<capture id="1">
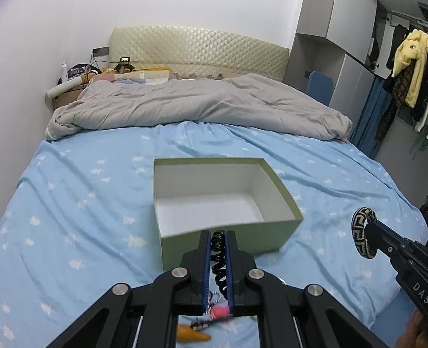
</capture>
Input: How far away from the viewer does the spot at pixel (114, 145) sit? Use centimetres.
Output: 56.1 cm
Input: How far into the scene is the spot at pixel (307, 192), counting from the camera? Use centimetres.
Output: 52.4 cm
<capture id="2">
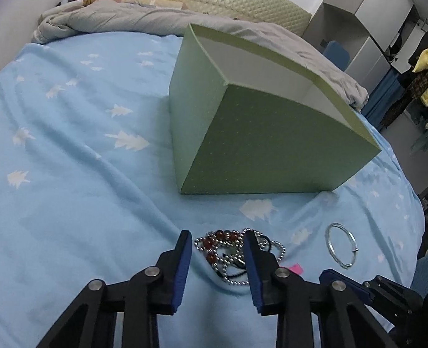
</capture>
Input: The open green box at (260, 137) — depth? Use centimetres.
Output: 12.7 cm
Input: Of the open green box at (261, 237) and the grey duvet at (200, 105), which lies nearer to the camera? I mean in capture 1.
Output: the open green box
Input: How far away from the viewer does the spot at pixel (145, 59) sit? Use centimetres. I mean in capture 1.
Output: 138.2 cm
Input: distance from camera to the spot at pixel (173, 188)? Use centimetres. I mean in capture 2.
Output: 16.4 cm
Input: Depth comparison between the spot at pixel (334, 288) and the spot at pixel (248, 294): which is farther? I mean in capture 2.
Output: the spot at pixel (248, 294)
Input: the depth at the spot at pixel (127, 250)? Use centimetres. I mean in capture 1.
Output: 30.2 cm
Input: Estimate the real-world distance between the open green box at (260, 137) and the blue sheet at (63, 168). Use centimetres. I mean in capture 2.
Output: 16.9 cm
